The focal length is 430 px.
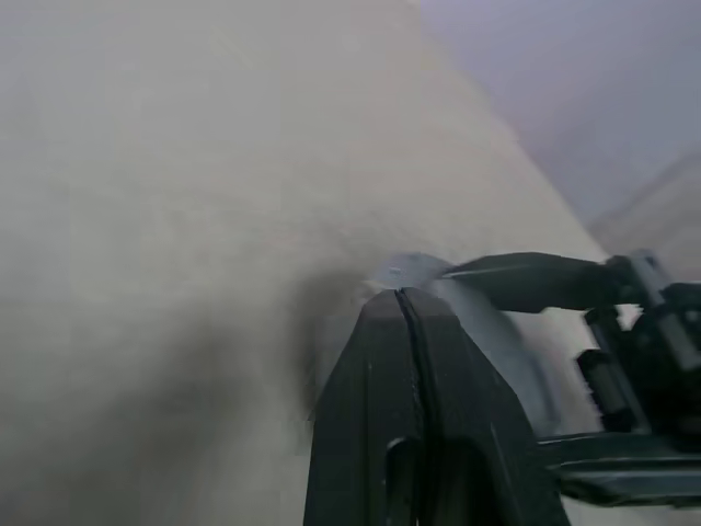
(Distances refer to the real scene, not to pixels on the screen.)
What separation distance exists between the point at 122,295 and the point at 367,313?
97 mm

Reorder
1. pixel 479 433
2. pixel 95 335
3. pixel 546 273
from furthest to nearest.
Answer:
pixel 546 273
pixel 95 335
pixel 479 433

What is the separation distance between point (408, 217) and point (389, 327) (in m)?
0.219

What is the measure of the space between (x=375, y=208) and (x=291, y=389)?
144mm

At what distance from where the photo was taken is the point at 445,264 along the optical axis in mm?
163

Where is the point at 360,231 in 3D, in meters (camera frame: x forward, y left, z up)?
(0.241, -0.005, 0.018)

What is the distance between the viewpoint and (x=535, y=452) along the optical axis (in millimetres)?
58

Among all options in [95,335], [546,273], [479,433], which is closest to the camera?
[479,433]

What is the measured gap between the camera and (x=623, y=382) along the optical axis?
0.158 m

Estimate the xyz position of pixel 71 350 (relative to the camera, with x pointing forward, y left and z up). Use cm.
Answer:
(12.3, 8.0, -2.4)

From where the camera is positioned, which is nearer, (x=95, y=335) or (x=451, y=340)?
(x=451, y=340)

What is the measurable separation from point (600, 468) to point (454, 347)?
81mm

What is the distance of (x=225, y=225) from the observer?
182 millimetres

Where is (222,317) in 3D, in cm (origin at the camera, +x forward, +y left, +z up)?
(15.4, 4.5, -1.9)

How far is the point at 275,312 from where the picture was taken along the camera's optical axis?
167mm

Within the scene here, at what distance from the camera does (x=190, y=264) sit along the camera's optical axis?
160 millimetres

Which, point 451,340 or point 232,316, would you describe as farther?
point 232,316

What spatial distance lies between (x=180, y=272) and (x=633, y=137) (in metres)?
1.085

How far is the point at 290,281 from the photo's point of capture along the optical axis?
0.181 m

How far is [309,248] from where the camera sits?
0.666 feet

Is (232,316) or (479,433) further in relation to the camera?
(232,316)

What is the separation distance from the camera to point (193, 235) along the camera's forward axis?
169 millimetres

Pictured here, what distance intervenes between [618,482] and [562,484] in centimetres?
1.6
